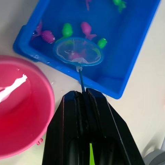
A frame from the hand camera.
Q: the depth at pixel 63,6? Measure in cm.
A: 22.6 centimetres
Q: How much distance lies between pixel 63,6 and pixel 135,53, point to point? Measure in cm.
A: 15.2 centimetres
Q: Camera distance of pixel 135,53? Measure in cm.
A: 25.0 centimetres
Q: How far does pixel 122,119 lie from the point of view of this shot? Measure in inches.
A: 2.6 inches
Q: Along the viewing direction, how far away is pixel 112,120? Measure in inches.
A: 2.5 inches
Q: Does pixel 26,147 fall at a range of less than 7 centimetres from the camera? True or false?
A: false
